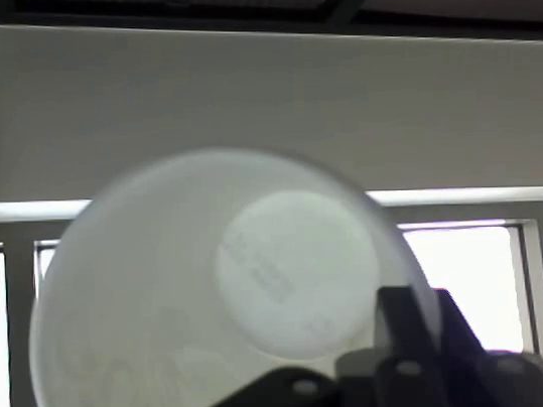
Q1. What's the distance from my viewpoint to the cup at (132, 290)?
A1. Around 7.6 in.

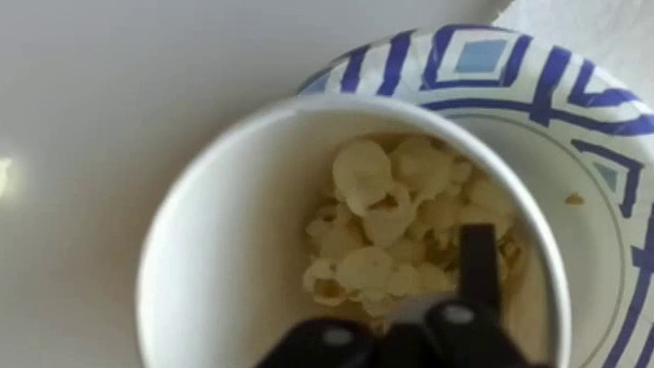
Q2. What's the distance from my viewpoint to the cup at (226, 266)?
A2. Around 7.9 in.

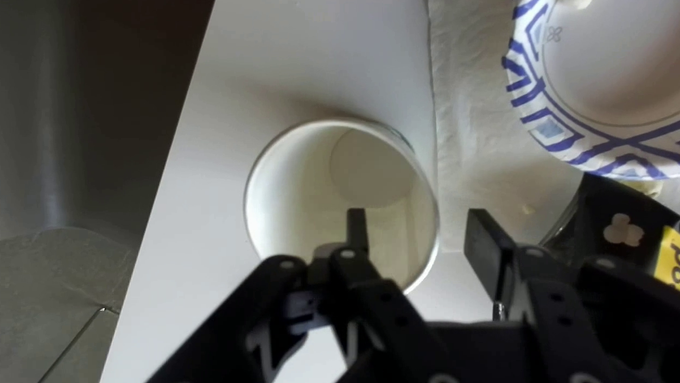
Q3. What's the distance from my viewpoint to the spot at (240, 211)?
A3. Around 12.5 in.

